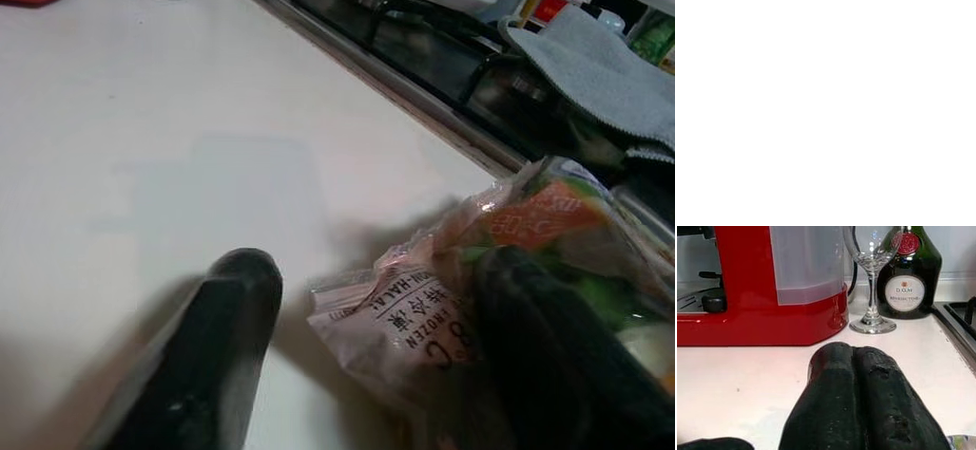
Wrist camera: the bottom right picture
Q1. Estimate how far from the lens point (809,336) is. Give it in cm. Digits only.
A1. 37.1

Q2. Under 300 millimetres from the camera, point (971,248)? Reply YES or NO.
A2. NO.

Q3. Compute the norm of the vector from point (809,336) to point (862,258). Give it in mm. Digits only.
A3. 124

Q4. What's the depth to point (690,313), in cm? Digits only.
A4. 39.6

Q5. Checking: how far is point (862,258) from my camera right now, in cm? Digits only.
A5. 39.8

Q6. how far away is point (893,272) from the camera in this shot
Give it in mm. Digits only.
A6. 420

